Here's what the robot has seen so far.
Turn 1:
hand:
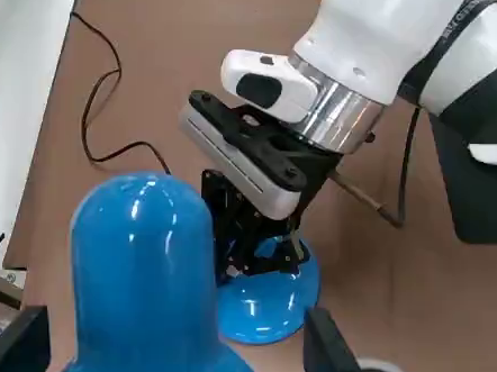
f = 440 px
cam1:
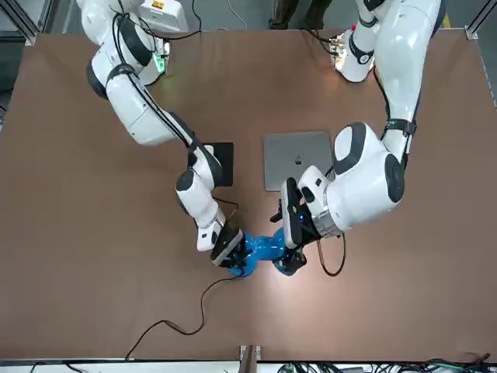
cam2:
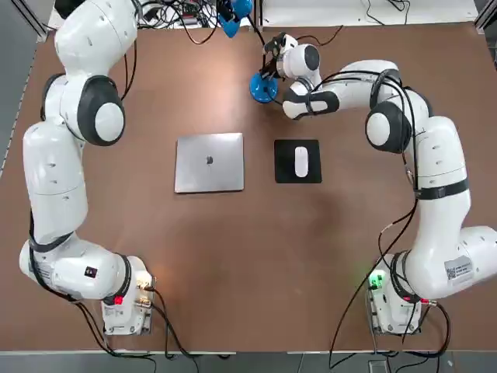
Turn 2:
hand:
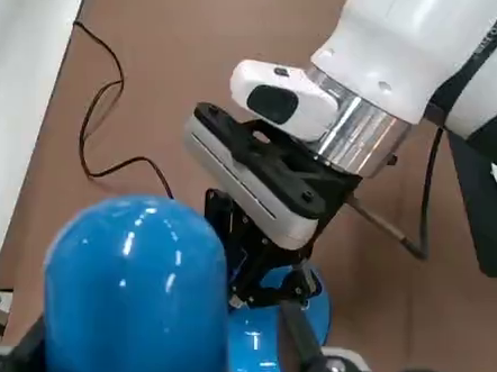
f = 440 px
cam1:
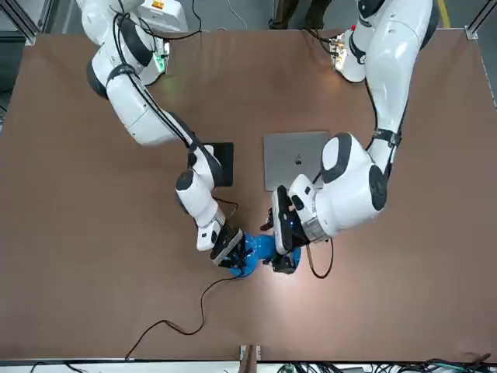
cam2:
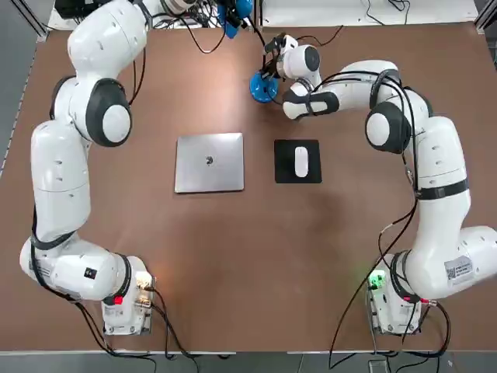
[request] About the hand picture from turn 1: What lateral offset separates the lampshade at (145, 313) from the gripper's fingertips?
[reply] Left: 0.9 cm
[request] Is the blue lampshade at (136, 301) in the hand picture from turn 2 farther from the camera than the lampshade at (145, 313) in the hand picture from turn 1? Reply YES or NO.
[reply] NO
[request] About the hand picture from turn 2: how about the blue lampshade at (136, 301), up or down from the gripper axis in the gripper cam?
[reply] Up
